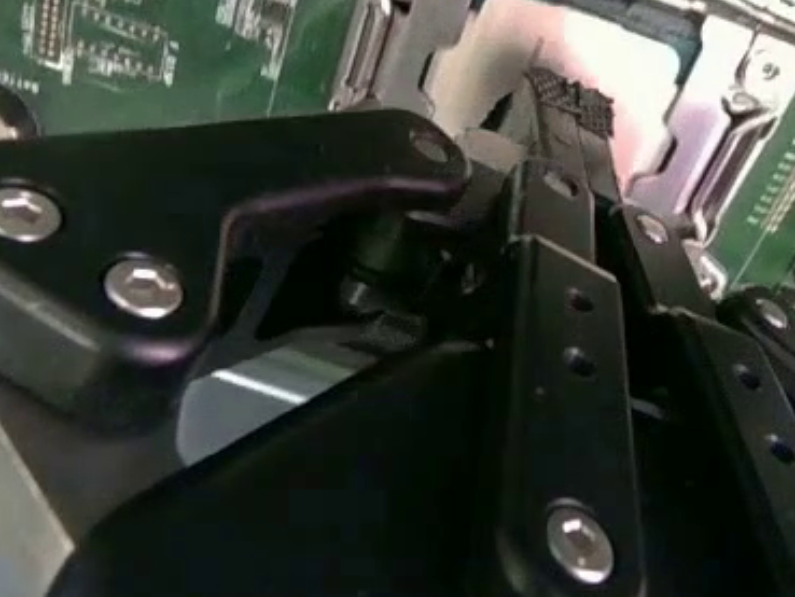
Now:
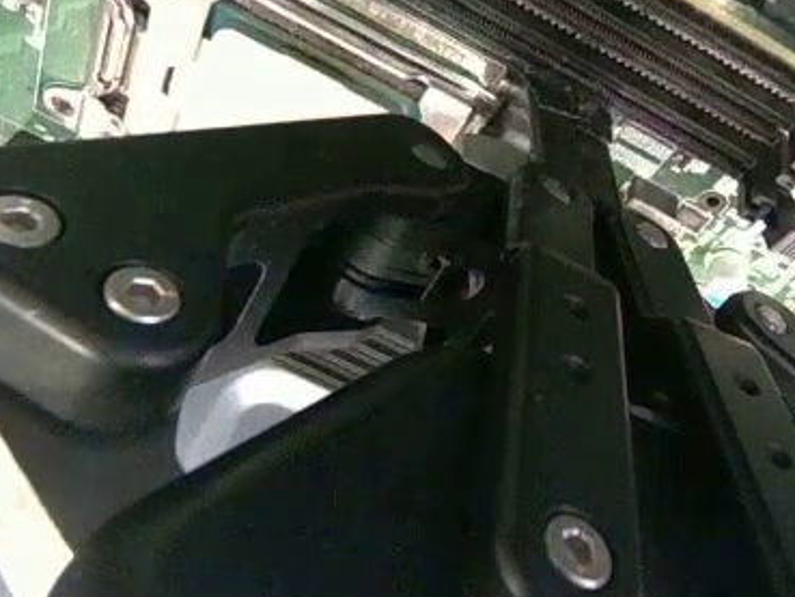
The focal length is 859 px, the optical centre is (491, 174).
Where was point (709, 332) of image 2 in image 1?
on the gripper
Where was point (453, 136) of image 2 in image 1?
[742, 60]
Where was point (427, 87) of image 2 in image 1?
[705, 15]
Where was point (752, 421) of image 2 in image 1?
on the gripper
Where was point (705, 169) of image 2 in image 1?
out of view
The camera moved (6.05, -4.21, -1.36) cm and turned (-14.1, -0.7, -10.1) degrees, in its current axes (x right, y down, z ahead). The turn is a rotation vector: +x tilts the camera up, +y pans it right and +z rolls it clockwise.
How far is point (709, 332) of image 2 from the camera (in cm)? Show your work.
Same point in image 1: it moves with the camera, so can't triangulate
Depth: about 9.8 cm
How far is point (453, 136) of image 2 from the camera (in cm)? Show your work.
Same point in image 1: (742, 60)
Lens distortion: small
Without the rotation = (742, 60) rotated by (14.1, 0.7, 10.1) degrees = (805, -115)
Disparity in x = 805 - 453 = 352 px
Pixels from centre = 805 - 491 = 314 px
Depth = (focal length * move right - pixels from centre * move ahead) / disparity = (859 * 6.05 - 314 * (-1.36)) / 352 = (5196.95 - (-427.04)) / 352 = 5623.99 / 352 = 16.0 cm
